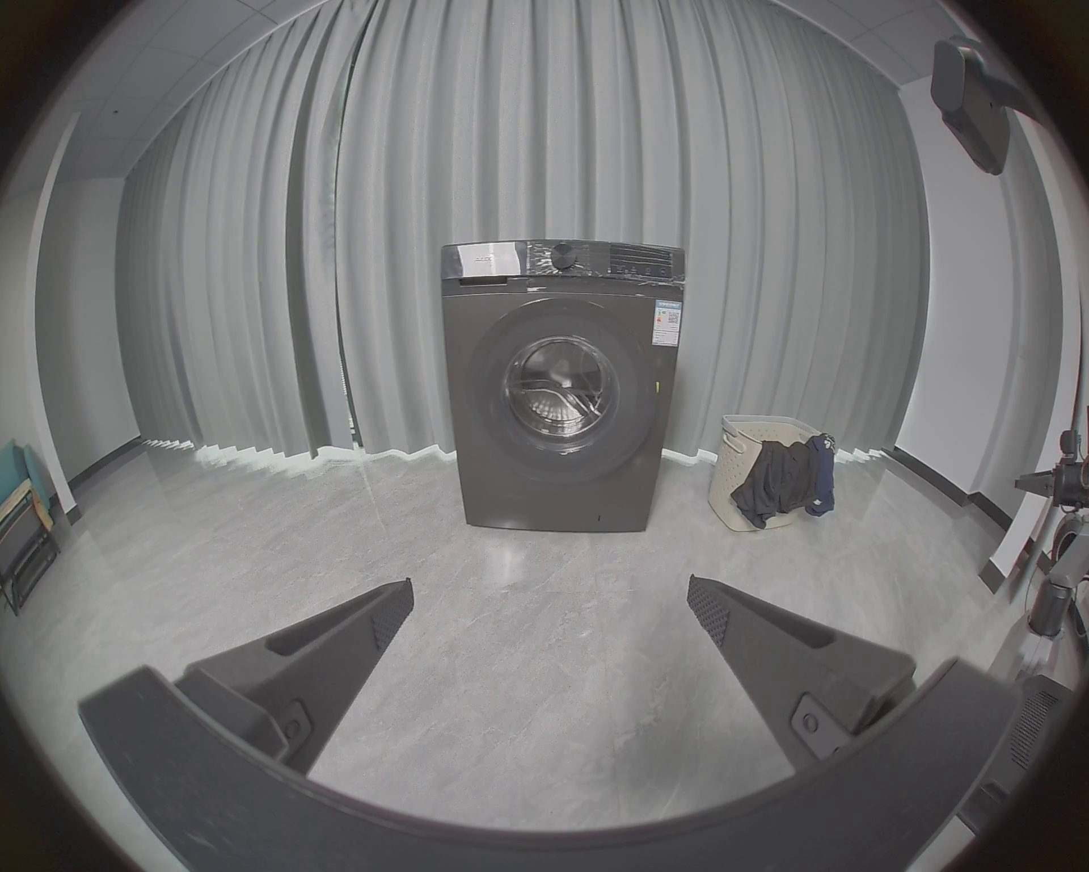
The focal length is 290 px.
1. Would you mind estimating how wide the washer is?
587 mm
2. Could you check which is nearer to the camera, the basket or the washer?
the washer
